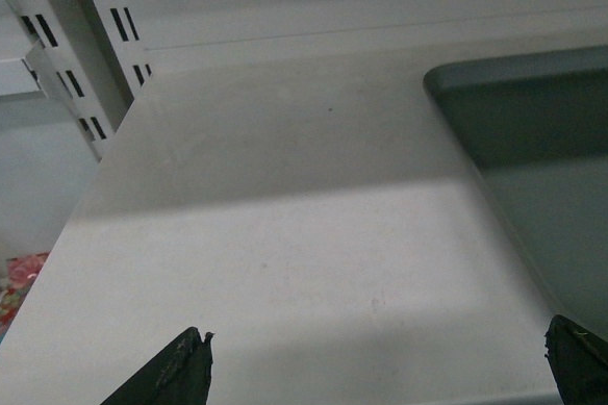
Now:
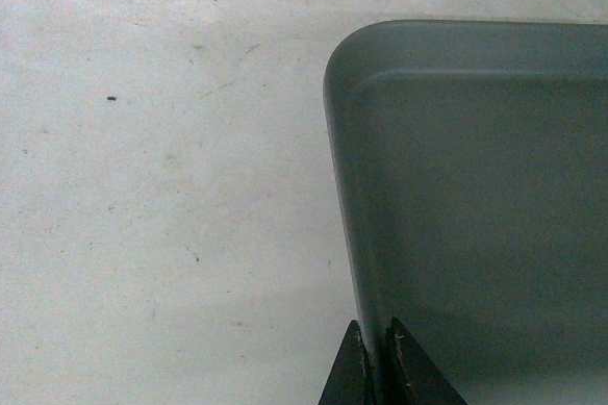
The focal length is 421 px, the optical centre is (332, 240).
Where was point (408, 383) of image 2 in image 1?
on the gripper
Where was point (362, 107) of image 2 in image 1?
[440, 95]
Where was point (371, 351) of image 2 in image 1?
on the gripper
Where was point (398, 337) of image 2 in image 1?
on the gripper
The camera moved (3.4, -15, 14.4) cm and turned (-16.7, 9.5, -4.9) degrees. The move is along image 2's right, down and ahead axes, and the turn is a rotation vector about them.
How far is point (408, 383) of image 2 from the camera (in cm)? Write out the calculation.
Same point in image 1: it moves with the camera, so can't triangulate
Depth ≈ 7.7 cm
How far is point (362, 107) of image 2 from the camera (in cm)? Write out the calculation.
Same point in image 1: (440, 95)
Lens distortion: small
Without the rotation = (440, 95) rotated by (16.7, -9.5, 4.9) degrees = (398, -46)
Parallax in y = -46 - 107 = -153 px
Pixels from centre = -46 - 240 = -286 px
Depth = (focal length · move down - pixels from centre · move ahead) / parallax = (421 · (-15) - (-286) · 14.4) / (-153) = (-6315 - (-4118.4)) / (-153) = -2196.6 / (-153) = 14.4 cm
